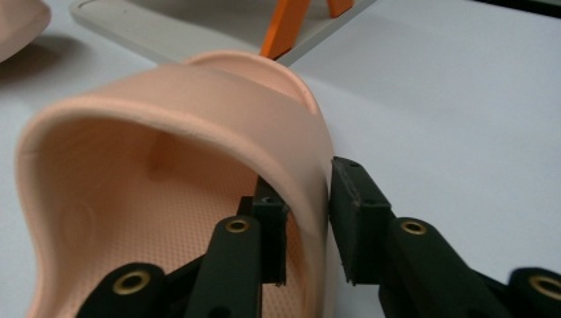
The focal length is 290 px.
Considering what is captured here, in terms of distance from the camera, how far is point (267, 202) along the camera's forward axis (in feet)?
0.246

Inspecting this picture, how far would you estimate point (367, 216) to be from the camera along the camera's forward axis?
0.225 ft

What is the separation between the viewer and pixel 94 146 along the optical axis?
0.357 feet

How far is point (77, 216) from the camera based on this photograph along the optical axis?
0.105 meters

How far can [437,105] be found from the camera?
0.206m

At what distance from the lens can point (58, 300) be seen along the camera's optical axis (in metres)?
0.096

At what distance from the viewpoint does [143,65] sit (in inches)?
9.43

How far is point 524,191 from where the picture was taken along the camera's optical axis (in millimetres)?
157

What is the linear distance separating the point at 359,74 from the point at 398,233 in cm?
19.1

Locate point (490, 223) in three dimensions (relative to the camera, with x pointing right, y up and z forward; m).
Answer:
(0.106, -0.033, 0.144)

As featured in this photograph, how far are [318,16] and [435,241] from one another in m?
0.267

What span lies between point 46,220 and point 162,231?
49 mm

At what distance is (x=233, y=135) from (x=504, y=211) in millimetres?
153

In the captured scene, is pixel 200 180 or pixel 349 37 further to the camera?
pixel 349 37

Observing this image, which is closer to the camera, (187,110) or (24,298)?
(187,110)

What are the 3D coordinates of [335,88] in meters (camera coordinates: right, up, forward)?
(0.042, 0.054, 0.219)

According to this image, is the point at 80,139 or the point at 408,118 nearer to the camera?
the point at 80,139

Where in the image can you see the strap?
(199, 100)
